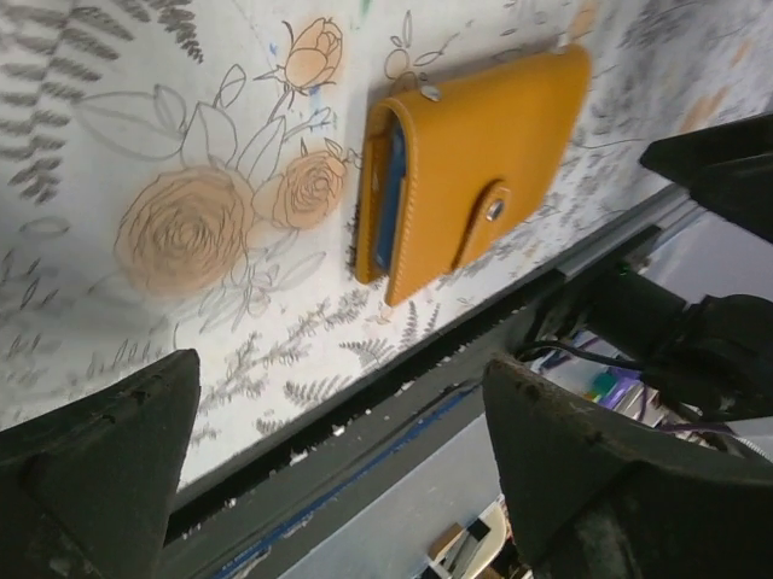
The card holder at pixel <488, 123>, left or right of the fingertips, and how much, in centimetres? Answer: Right: 5.1 cm
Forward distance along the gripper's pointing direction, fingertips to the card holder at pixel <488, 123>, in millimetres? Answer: 73 mm
